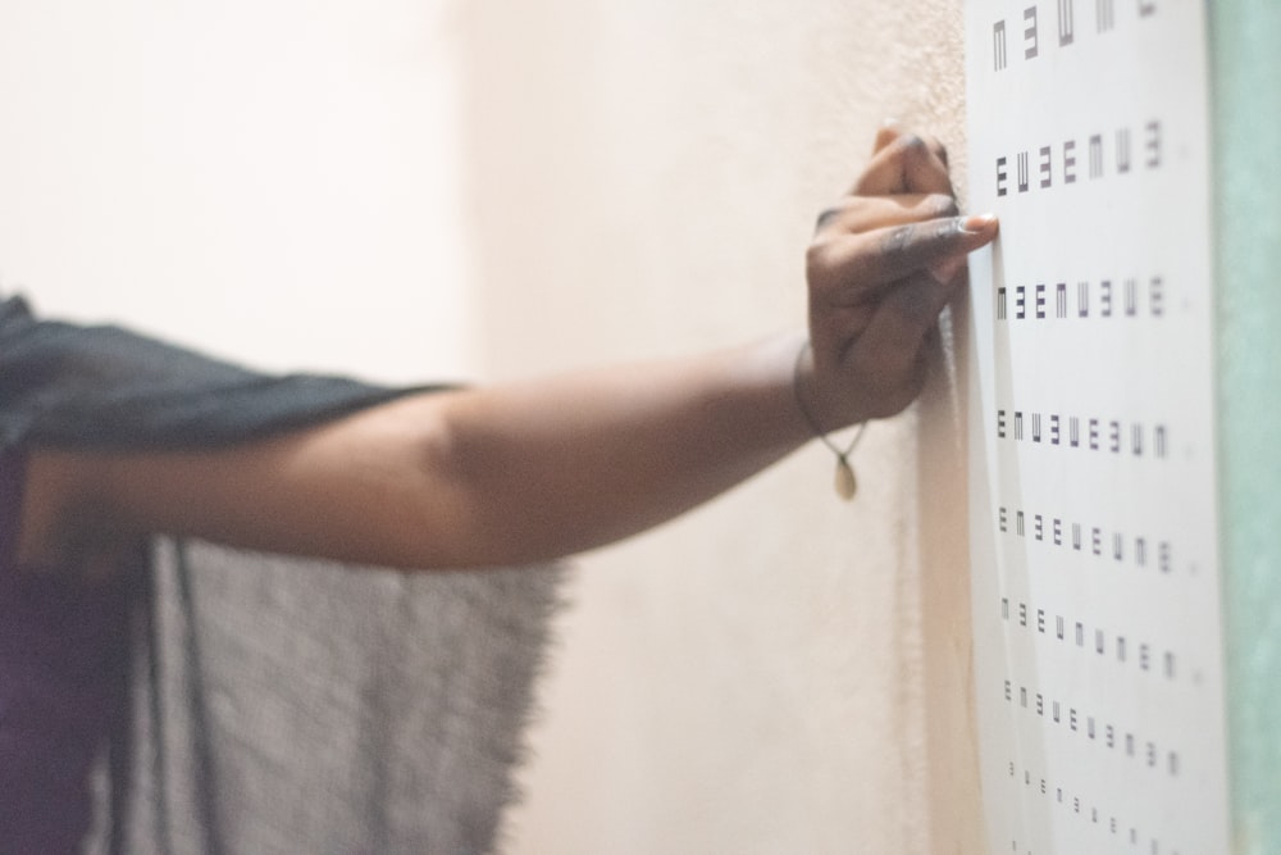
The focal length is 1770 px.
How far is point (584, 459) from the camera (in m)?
0.966
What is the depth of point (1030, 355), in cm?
75.7
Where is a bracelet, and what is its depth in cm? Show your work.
Pixel: (842, 456)
Opposite edges: (797, 353), (853, 496)
Size in pixels = sqrt((853 - 797)**2 + (496 - 353)**2) = 154 px
True size ~ 8.0 cm
Depth = focal length * true size / size in pixels = 1770 * 8.0 / 154 = 91.9 cm
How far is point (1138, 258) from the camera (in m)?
0.675
